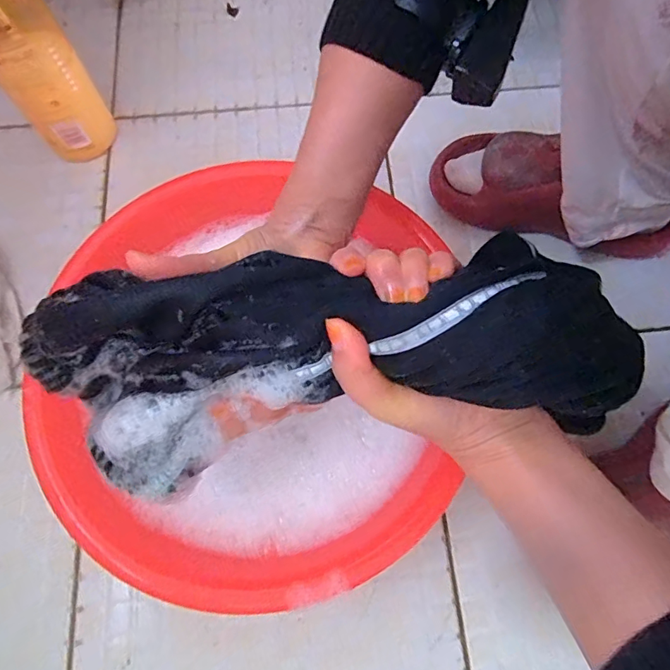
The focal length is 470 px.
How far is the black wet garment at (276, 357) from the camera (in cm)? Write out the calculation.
Opposite edges: (39, 385), (609, 301)
Real span ≈ 28.7 cm
Span in pixels = √((609 - 39)² + (385 - 301)²) = 576 px
Distance from the camera = focal length × real span / span in pixels = 470 × 28.7 / 576 = 23.4 cm
